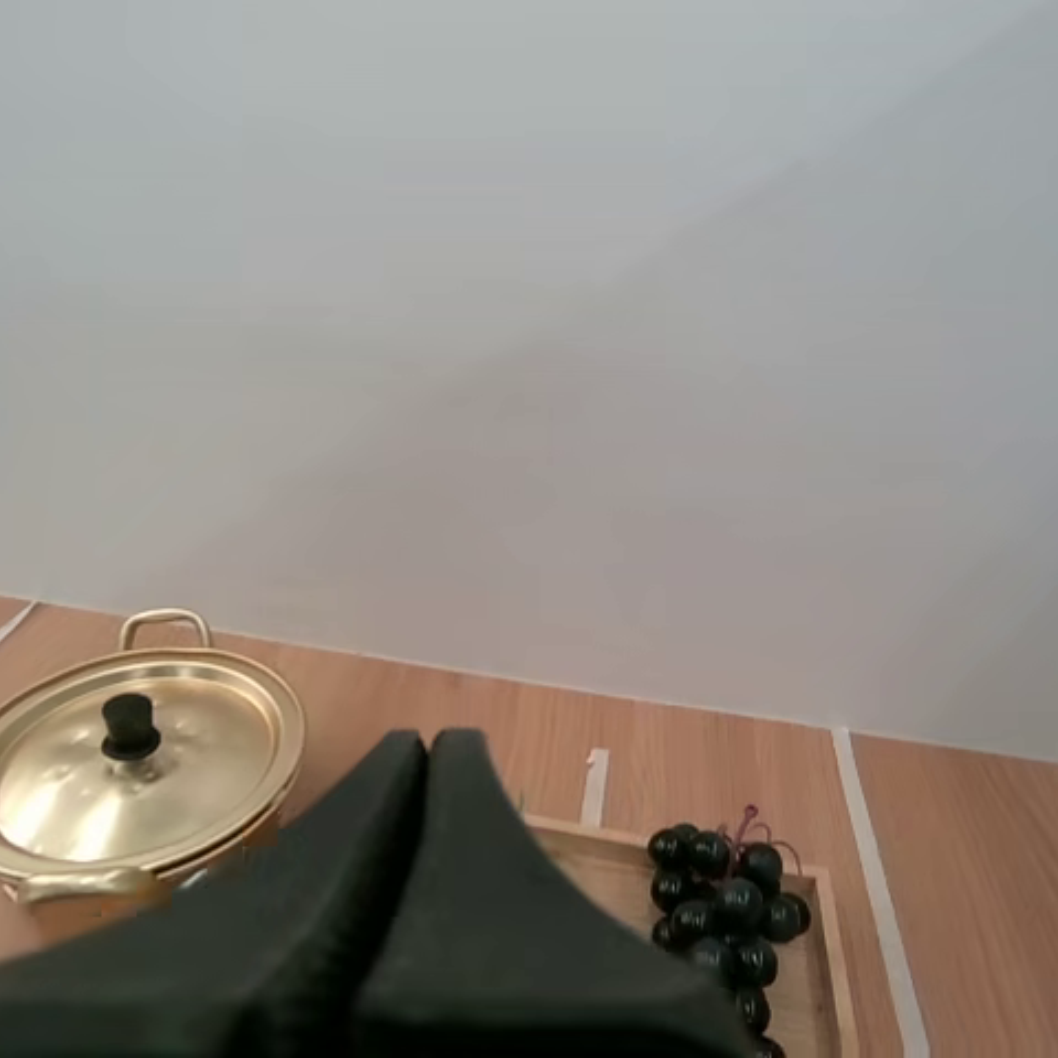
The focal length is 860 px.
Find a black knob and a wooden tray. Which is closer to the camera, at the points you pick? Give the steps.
Black knob: at (131, 739), depth ≈ 42.2 cm
Wooden tray: at (605, 860), depth ≈ 47.1 cm
Compare the depths: 42.2 < 47.1
Closer: black knob
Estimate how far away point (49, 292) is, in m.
0.544
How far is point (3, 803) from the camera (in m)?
0.404
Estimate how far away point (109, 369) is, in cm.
56.4
